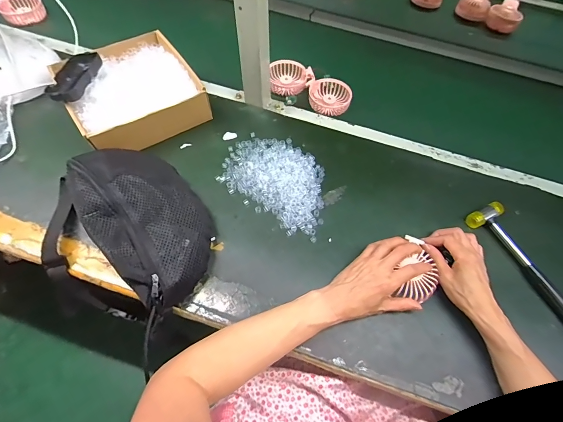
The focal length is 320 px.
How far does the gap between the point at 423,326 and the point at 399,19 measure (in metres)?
1.016

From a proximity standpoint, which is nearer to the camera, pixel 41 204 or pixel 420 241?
pixel 420 241

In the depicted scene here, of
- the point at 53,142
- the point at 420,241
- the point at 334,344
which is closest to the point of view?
the point at 334,344

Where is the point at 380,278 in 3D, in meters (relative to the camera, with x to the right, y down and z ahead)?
(0.132, 0.090, 0.415)

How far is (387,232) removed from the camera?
0.502 meters

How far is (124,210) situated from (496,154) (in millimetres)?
1143

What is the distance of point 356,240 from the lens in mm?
501

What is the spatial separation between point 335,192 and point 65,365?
3.385ft

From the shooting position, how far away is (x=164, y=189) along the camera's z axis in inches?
18.82

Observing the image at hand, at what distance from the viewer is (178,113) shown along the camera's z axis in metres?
0.554

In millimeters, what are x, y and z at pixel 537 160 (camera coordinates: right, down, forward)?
(835, -164, 984)

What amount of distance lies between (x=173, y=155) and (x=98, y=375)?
840 mm

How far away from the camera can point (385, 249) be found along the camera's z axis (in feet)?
1.415

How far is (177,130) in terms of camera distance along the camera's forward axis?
566 mm

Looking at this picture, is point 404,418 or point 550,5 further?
point 550,5

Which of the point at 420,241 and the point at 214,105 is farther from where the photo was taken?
the point at 214,105

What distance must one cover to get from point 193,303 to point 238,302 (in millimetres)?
62

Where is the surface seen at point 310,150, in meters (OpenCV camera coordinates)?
(0.054, -0.109, 0.579)

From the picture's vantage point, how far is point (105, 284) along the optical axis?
18.77 inches

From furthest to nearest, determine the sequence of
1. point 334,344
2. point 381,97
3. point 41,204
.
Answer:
point 381,97, point 41,204, point 334,344

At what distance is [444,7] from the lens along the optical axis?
88.8cm

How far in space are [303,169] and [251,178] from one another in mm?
88

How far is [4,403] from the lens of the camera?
0.994 metres
